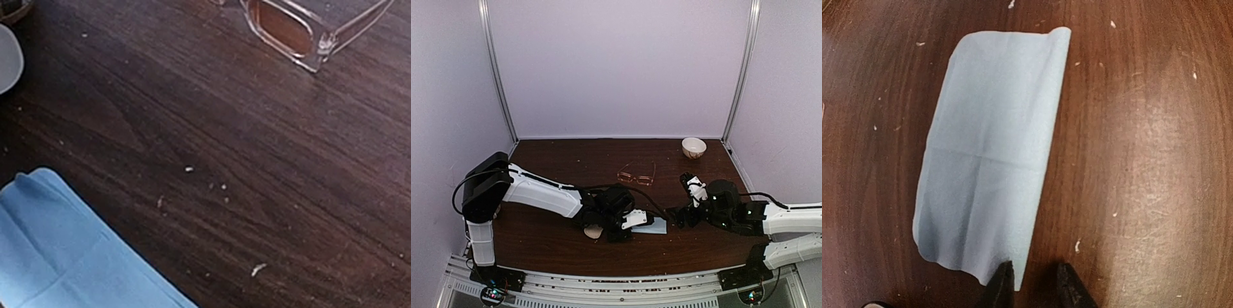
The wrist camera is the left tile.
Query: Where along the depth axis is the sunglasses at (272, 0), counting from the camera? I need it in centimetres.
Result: approximately 26.2 centimetres
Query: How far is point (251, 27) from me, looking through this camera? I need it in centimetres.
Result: approximately 30.6 centimetres
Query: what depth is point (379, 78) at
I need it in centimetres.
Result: approximately 28.1 centimetres
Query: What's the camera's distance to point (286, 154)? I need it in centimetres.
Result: approximately 25.4 centimetres
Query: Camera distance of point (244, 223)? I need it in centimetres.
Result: approximately 23.4 centimetres
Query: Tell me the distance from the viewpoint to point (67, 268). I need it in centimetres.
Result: approximately 22.2 centimetres
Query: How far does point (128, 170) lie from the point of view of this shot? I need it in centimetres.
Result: approximately 25.2 centimetres
